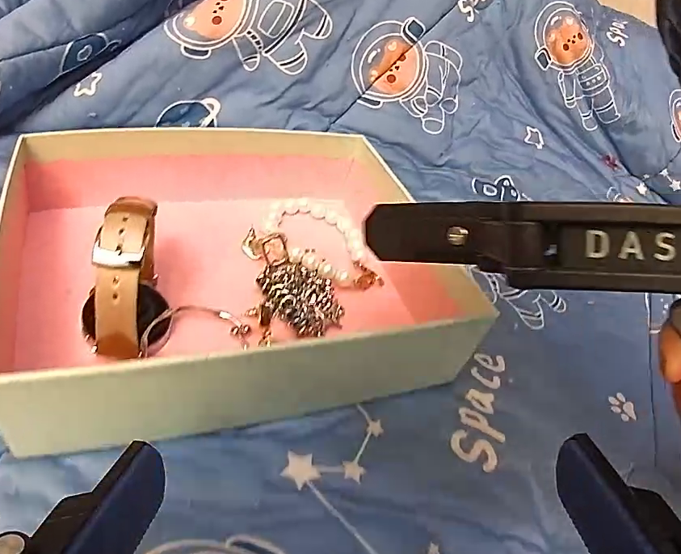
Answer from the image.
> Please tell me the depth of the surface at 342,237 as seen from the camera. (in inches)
11.5 in
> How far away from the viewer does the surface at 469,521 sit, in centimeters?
17.7 cm
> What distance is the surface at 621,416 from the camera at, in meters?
0.247 m
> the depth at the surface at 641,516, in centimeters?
6.9 cm
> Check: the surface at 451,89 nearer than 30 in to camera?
yes
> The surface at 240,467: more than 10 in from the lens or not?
no
